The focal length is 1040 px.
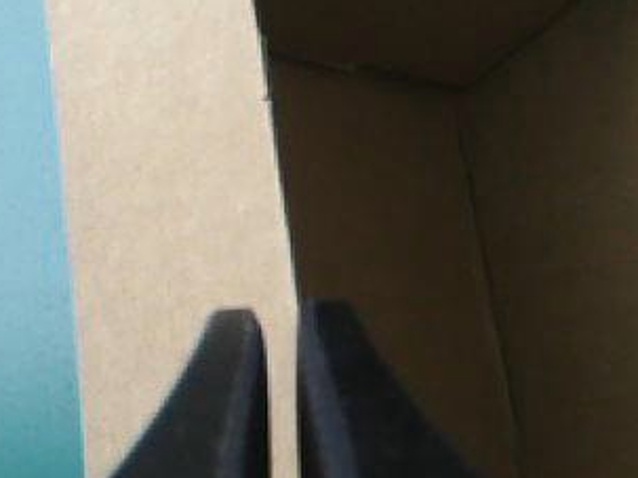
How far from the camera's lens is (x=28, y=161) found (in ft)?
1.849

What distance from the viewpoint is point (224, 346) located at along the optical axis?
0.105 meters

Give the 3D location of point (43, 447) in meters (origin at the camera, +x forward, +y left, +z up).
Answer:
(0.539, 0.140, -0.105)

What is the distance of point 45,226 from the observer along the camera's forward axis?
0.552 metres

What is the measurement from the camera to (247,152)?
179 millimetres

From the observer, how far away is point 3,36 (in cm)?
58.5

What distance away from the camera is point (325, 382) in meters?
0.098

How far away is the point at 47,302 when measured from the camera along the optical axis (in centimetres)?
54.6

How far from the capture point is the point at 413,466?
0.085 metres

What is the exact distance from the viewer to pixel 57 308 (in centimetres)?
54.2
